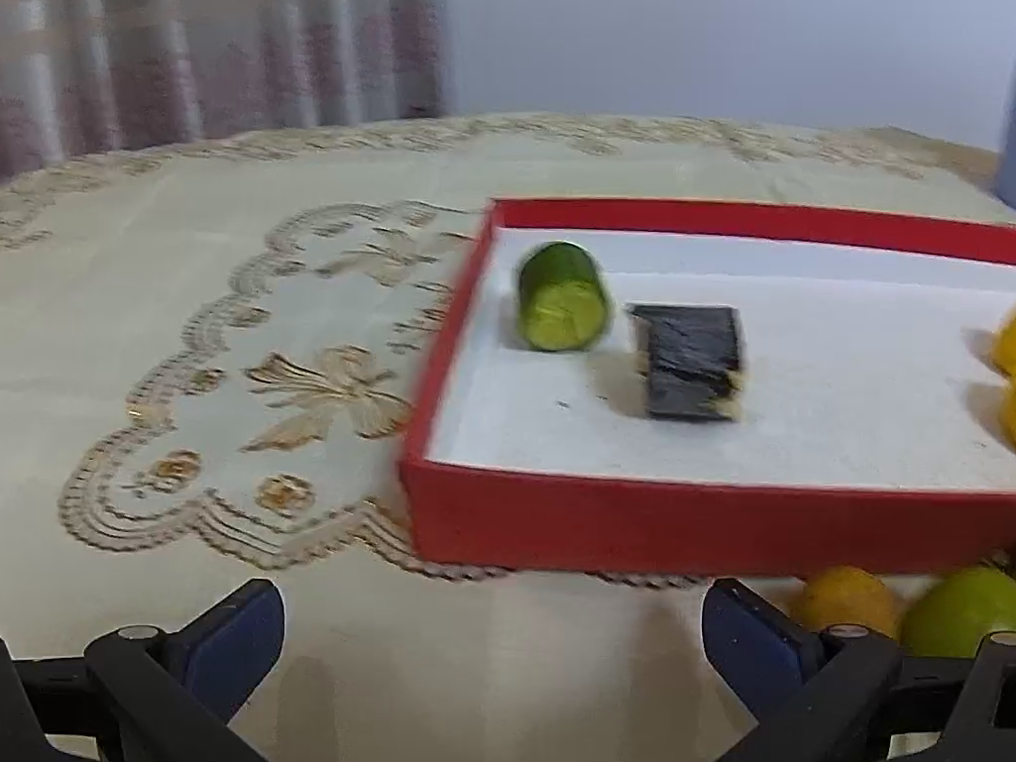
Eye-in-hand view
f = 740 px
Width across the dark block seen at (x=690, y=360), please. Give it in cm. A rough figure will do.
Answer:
3 cm
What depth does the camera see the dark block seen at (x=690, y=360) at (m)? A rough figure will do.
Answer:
0.21 m
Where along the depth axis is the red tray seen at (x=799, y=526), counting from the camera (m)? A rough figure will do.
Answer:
0.16 m
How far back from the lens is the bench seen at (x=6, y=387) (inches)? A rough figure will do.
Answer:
11 in
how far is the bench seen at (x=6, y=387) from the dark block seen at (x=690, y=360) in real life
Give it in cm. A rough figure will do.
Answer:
28 cm
